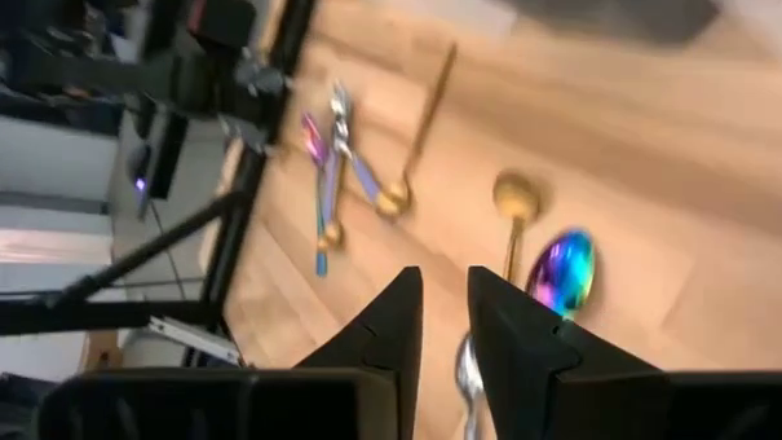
Operator: How far are you from the rainbow spoon @ <561, 276>? Measure from the fingertips. I need it in centimeters. Roughly is fine.
Robot: 19 cm
Operator: Which direction and how far sideways to align the fingertips with the matte lavender handle @ <363, 170>, in centimeters? Roughly is fine.
Robot: Left by 6 cm
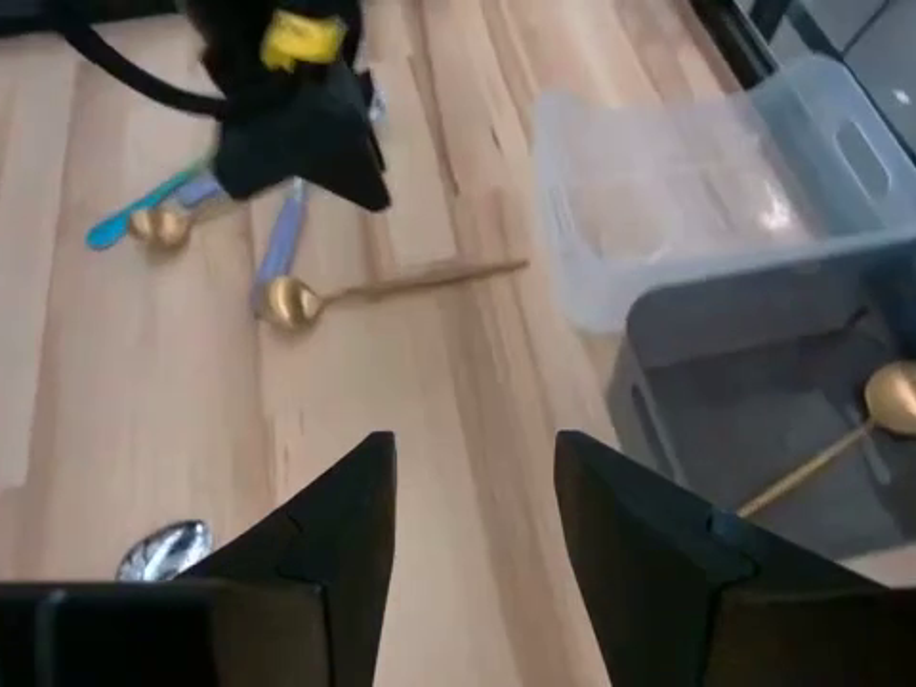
Operator: How far are you from the gold spoon @ <909, 394>? Measure from the fingertips. I need it in centimeters. Roughly is fine.
Robot: 35 cm
Operator: Which direction and how far sideways to align the fingertips with the pale handle @ <819, 460>, in centimeters? Roughly is fine.
Robot: Right by 21 cm
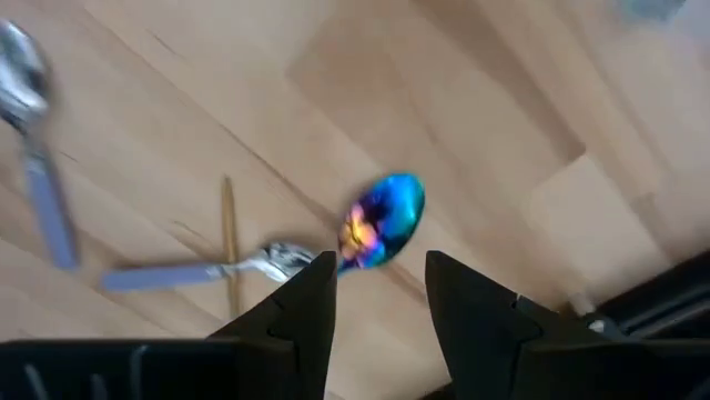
Operator: How far are you from the lavender handle @ <58, 233>? Measure from the fingertips. I need it in centimeters. Roughly is fine.
Robot: 26 cm
